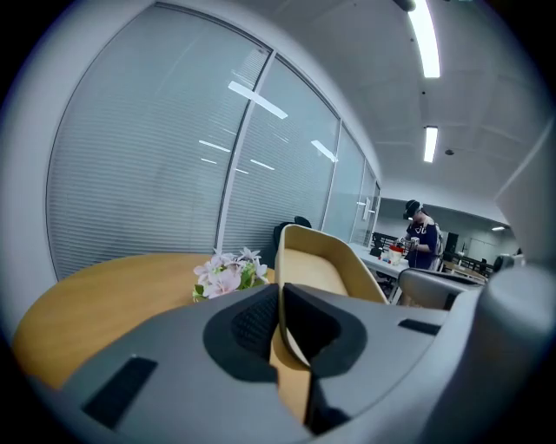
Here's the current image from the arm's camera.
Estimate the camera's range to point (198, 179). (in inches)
24.5 in

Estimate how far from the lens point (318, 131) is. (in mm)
1095 mm

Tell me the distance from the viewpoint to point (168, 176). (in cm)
52.2 cm

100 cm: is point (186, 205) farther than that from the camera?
no

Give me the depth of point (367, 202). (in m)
2.468 m

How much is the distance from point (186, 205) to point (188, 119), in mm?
460 mm

